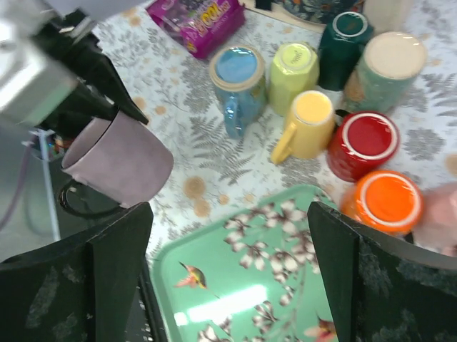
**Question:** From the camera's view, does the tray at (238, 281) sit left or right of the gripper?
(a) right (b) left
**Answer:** a

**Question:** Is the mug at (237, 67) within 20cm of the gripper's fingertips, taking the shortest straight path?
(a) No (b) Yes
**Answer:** a

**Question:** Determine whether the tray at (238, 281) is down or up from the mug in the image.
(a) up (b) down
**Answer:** b

